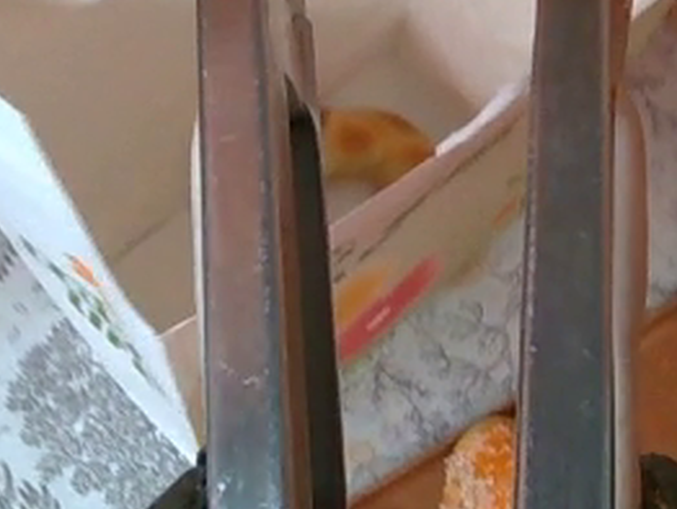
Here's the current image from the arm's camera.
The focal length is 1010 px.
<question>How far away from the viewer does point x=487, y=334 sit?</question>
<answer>47.2 centimeters</answer>
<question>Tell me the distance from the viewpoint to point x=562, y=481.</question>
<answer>7.9 centimeters</answer>
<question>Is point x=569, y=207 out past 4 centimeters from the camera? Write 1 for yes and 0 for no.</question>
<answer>1</answer>
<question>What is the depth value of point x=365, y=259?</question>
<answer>28.3 centimeters</answer>
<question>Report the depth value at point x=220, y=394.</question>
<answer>8.3 centimeters</answer>
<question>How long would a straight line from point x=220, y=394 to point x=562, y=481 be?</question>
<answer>2.8 centimeters</answer>
